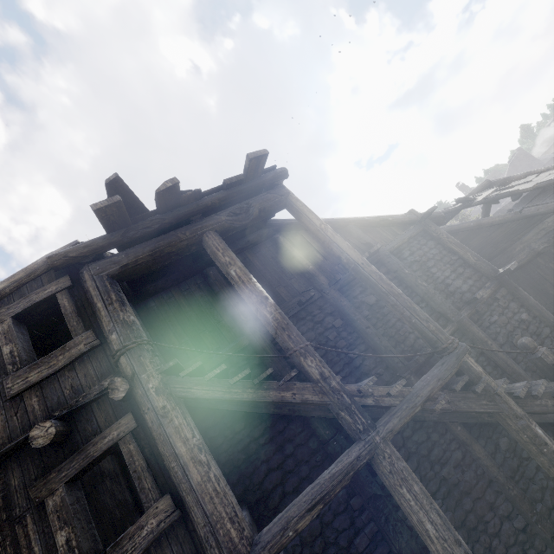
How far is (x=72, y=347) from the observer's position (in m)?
4.55

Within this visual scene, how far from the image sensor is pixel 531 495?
19.5 ft

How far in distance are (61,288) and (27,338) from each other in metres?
1.00

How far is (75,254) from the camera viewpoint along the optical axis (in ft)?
16.5

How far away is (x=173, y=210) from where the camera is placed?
577 centimetres

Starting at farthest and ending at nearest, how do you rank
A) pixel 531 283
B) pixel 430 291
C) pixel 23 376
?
pixel 531 283
pixel 430 291
pixel 23 376

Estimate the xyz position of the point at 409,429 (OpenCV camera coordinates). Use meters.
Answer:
(3.04, 3.50, 6.34)

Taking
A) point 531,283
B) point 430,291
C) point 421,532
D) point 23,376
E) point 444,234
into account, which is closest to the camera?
point 421,532

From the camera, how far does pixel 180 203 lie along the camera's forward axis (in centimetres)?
578

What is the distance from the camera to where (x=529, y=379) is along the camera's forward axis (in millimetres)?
7102

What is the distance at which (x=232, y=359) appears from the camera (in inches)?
266

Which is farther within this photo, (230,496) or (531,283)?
(531,283)

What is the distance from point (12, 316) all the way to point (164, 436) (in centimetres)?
338

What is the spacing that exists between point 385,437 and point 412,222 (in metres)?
7.75

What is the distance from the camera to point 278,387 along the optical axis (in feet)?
14.7

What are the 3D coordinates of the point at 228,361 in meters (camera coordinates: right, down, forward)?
(-1.17, 2.05, 6.73)

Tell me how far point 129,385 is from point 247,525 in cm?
250

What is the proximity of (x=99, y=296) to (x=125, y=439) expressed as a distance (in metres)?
2.34

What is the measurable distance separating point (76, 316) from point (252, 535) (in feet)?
14.2

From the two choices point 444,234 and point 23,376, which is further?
point 444,234

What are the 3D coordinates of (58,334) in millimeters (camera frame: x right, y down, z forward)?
(-5086, 1339, 6445)

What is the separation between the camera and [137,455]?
3920 millimetres
